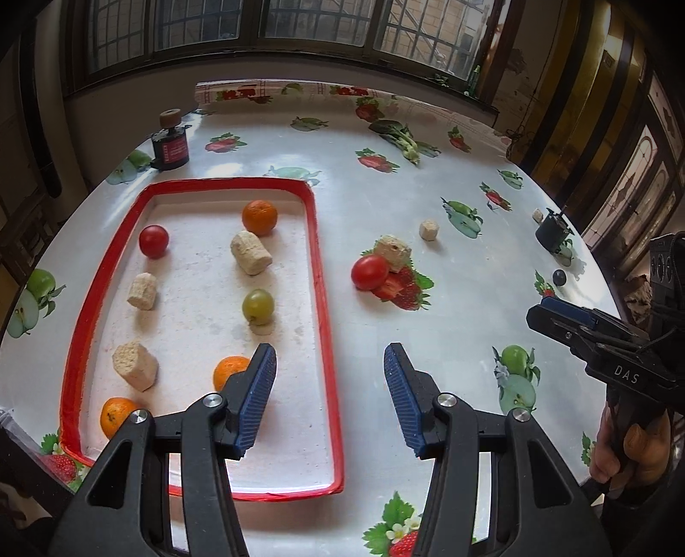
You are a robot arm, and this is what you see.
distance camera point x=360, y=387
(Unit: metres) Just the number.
0.189
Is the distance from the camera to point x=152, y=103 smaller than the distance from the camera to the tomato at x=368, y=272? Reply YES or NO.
NO.
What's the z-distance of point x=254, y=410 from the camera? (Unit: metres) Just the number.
0.081
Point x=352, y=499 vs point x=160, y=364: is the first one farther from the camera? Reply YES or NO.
NO.
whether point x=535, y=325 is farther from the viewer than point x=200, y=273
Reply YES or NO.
NO.
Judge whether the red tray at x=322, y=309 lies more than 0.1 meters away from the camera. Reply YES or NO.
YES.
